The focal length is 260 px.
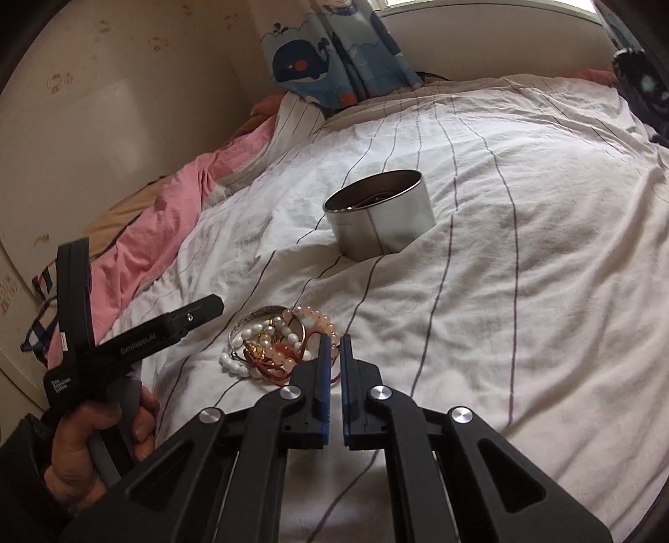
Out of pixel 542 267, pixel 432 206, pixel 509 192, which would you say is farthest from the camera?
pixel 432 206

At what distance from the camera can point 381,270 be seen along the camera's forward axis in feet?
0.615

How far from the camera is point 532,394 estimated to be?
81 millimetres

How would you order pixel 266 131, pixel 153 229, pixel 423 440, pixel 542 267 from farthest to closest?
1. pixel 266 131
2. pixel 153 229
3. pixel 542 267
4. pixel 423 440

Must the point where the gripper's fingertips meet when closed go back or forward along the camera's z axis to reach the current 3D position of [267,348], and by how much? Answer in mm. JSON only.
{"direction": "forward", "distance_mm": 35}

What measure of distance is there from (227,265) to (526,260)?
0.998 ft

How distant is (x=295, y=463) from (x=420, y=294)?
12.7 centimetres

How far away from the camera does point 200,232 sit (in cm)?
43.3

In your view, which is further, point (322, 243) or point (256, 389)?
point (322, 243)

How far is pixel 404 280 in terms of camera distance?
18.1cm

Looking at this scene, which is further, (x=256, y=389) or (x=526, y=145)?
(x=526, y=145)

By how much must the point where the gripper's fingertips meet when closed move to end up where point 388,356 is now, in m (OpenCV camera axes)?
(0.029, 0.008, 0.014)

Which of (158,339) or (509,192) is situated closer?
(158,339)

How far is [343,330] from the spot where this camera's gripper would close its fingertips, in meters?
0.043

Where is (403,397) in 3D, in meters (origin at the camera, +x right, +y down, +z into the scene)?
(0.022, 0.038, 0.075)

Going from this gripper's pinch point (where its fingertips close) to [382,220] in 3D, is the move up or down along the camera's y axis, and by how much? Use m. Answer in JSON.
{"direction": "up", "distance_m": 0.083}

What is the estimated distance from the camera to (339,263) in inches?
9.11

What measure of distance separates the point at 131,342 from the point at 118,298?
30.7 cm

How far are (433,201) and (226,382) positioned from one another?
0.243 meters

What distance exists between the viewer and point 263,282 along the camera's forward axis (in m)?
0.219

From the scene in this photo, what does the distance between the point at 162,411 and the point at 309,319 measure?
0.143 m

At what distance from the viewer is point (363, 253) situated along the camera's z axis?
8.53 inches

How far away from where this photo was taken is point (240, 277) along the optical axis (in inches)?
10.53

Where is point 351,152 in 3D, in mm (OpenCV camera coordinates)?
(33, -275, 503)

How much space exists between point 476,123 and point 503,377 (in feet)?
1.781

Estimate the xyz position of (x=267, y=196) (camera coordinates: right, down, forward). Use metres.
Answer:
(-0.119, -0.147, 0.422)

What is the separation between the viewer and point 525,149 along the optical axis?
9.33 inches
